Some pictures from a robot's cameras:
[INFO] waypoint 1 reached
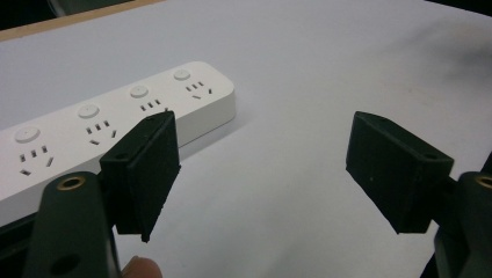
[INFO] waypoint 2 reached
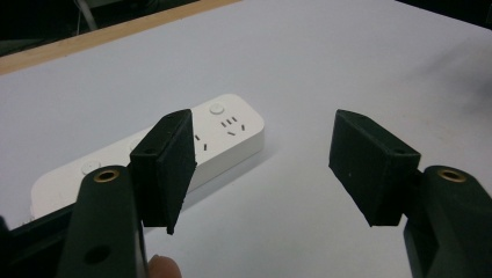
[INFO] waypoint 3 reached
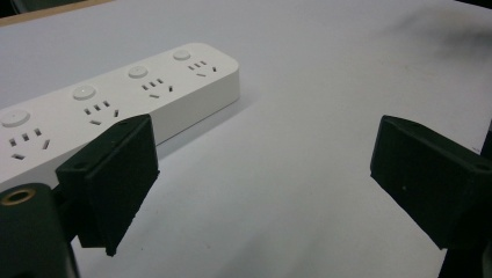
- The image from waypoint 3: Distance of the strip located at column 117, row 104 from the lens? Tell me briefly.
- The camera is 17.3 centimetres from the strip located at column 117, row 104.
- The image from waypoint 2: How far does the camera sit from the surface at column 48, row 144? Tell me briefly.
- That's 27.3 centimetres.
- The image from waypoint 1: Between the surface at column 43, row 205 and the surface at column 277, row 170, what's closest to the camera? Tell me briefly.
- The surface at column 43, row 205 is nearer the lens.
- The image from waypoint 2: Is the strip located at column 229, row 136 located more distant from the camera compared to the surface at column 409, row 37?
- no
